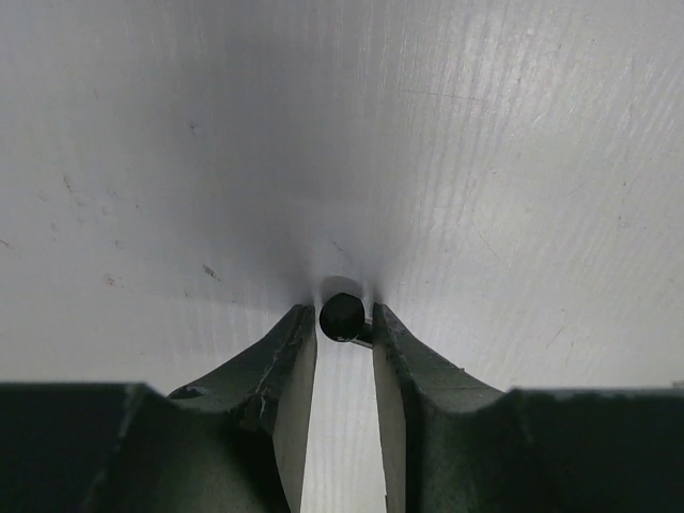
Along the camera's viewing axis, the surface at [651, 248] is 13.5 centimetres out.
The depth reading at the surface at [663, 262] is 13.9 centimetres.
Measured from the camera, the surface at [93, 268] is 13.9 centimetres away.
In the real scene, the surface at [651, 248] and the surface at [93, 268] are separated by 18.4 centimetres, point to point.
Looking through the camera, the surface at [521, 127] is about 11.4 centimetres away.
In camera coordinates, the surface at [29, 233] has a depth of 13.1 centimetres.
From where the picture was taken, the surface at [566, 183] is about 12.3 centimetres away.
